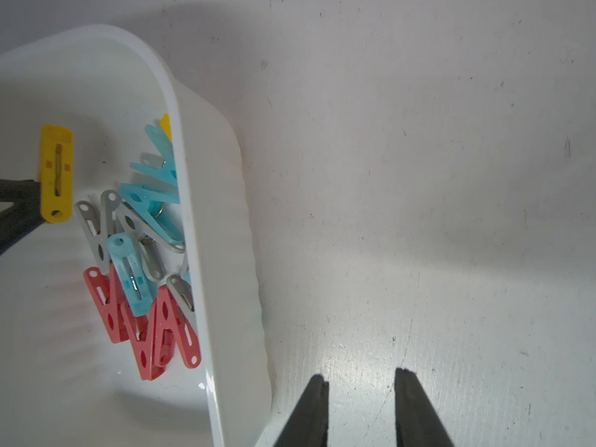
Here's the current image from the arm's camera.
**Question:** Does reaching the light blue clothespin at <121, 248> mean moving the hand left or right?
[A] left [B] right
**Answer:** A

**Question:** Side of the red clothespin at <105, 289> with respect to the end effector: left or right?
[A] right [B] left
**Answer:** B

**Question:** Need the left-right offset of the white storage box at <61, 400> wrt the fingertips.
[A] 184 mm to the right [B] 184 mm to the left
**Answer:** B

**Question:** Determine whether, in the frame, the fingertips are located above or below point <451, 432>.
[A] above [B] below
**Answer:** A

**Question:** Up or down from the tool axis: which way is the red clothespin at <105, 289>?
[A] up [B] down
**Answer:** B

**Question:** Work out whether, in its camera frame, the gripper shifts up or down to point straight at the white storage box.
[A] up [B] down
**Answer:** B

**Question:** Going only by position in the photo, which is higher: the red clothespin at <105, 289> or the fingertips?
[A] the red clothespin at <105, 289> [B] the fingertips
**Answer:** A

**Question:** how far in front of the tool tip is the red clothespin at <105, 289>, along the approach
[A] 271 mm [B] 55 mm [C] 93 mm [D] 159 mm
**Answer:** C

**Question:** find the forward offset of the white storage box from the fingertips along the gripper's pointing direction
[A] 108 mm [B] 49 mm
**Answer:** B

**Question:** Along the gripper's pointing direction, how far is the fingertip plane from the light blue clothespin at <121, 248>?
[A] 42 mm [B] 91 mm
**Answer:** B

